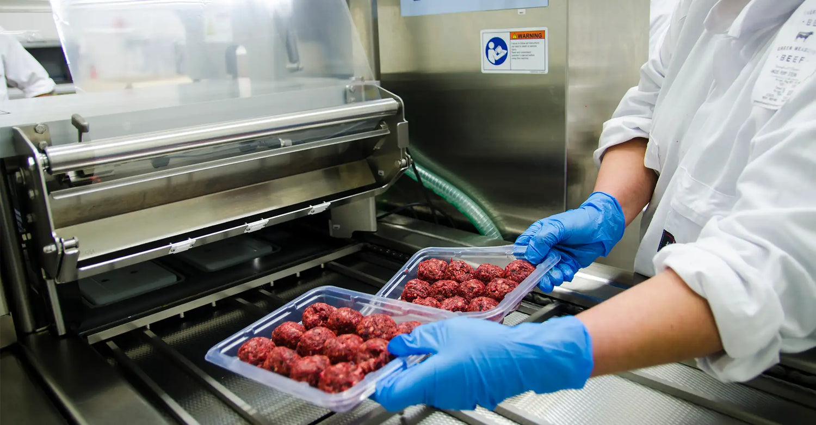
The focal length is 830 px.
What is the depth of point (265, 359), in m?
0.84
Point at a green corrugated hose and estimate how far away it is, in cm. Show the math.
Pixel: (457, 201)
Endpoints: (409, 167), (501, 235)
Apparent span = sqrt((501 - 409)^2 + (235 - 167)^2) = 114 px
True span: about 20.0 cm
Depth = focal length * true span / apparent span = 830 * 20.0 / 114 = 145.6 cm
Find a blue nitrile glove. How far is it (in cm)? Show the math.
Pixel: (487, 362)
Endpoints: (378, 382), (590, 349)
Apparent span = sqrt((590 - 378)^2 + (382 - 349)^2) = 215 px
True span: about 19.9 cm
Depth = focal length * true span / apparent span = 830 * 19.9 / 215 = 76.8 cm
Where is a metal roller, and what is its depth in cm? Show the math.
Pixel: (206, 135)
Endpoints: (47, 162), (397, 106)
Apparent span = sqrt((397 - 47)^2 + (162 - 106)^2) = 354 px
True span: about 41.0 cm
Depth = focal length * true span / apparent span = 830 * 41.0 / 354 = 96.1 cm
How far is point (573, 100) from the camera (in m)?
1.26
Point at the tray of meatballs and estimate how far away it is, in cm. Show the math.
Pixel: (325, 345)
Endpoints: (207, 359), (452, 315)
Apparent span = sqrt((452 - 207)^2 + (359 - 315)^2) = 249 px
True span: about 25.8 cm
Depth = focal length * true span / apparent span = 830 * 25.8 / 249 = 86.0 cm
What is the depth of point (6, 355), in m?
0.98
